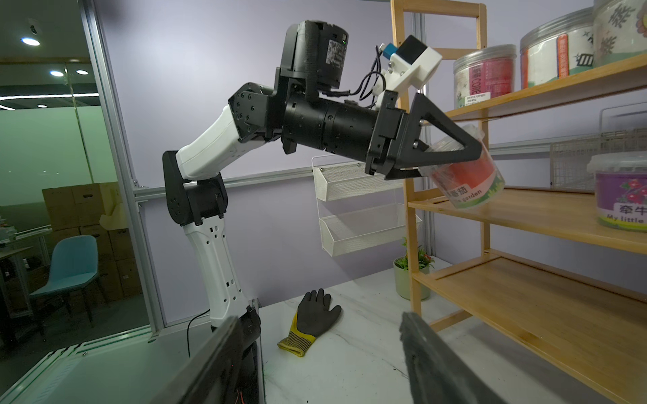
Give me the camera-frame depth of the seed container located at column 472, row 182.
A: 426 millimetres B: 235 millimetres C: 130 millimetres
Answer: B: 235 millimetres
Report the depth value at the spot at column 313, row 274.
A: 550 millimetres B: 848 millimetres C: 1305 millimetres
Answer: B: 848 millimetres
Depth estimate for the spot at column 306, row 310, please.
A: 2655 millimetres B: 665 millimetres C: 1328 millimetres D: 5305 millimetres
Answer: B: 665 millimetres
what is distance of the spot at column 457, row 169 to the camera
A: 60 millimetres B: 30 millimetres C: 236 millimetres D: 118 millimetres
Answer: C: 236 millimetres
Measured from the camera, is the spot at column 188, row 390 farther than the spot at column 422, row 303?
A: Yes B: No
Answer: B: No
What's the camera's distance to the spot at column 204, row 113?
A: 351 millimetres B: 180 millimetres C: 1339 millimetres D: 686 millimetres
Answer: D: 686 millimetres
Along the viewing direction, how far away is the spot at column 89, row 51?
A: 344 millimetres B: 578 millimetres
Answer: B: 578 millimetres
